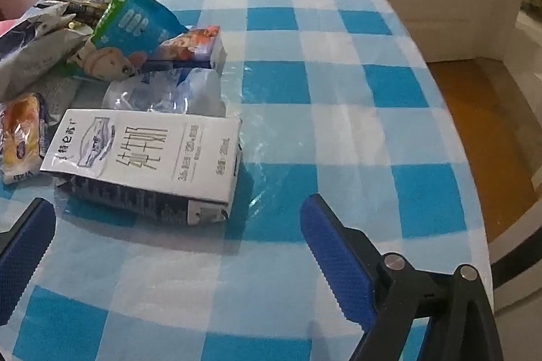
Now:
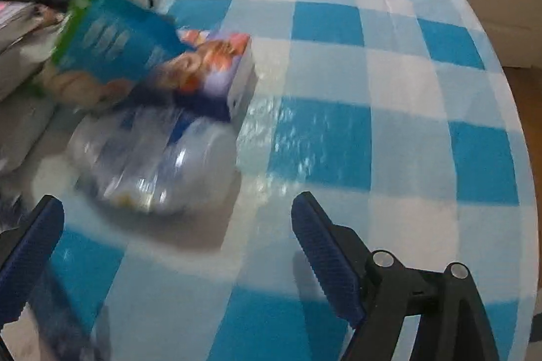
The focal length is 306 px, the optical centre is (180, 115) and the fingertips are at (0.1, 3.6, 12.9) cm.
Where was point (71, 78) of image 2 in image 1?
[103, 54]
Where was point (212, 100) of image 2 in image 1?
[200, 61]
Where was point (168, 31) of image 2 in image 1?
[172, 18]
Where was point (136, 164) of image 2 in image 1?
[156, 101]
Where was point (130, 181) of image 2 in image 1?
[155, 110]
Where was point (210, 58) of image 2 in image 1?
[195, 38]
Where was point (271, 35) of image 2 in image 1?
[232, 29]
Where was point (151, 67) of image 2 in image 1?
[160, 43]
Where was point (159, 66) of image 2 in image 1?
[163, 45]
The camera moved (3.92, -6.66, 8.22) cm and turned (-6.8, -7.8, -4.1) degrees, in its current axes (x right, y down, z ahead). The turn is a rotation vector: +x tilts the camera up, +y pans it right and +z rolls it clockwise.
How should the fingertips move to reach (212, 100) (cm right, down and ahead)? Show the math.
Same point in image 1: (200, 61)
Lens distortion: small
Without the rotation = (200, 61) rotated by (6.8, 7.8, 4.1) degrees = (249, 24)
Shift in y = 24 − 100 = -76 px
Pixels from centre = 24 − 115 = -91 px
Depth = (focal length × move down − pixels from centre × move ahead) / shift = (306 × (-6.66) − (-91) × 8.22) / (-76) = (-2037.96 − (-748.02)) / (-76) = -1289.94 / (-76) = 17.0 cm
Right of the camera = (x − centre x) × depth / focal length = (212 − 180) × 17.0 / 306 = 1.8 cm
Down from the camera = (y − centre y) × depth / focal length = (100 − 115) × 17.0 / 306 = -0.8 cm
Offset = (right, down, depth) − fingertips = (1.8, -0.8, 17.0) − (0.1, 3.6, 12.9) = (1.7, -4.4, 4.1) cm
Is that point where the fingertips would close? no
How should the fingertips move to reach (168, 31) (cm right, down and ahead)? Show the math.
Same point in image 1: (172, 18)
Lens distortion: small
Without the rotation = (172, 18) rotated by (6.8, 7.8, 4.1) degrees = (223, -23)
Shift in x = 223 − 168 = 55 px
Pixels from centre = 223 − 180 = 43 px
Depth = (focal length × move right − pixels from centre × move ahead) / shift = (306 × 3.92 − 43 × 8.22) / 55 = (1199.52 − 353.46) / 55 = 846.06 / 55 = 15.4 cm
Right of the camera = (x − centre x) × depth / focal length = (168 − 180) × 15.4 / 306 = -0.6 cm
Down from the camera = (y − centre y) × depth / focal length = (31 − 115) × 15.4 / 306 = -4.2 cm
Offset = (right, down, depth) − fingertips = (-0.6, -4.2, 15.4) − (0.1, 3.6, 12.9) = (-0.7, -7.8, 2.5) cm
Is that point where the fingertips would close? no
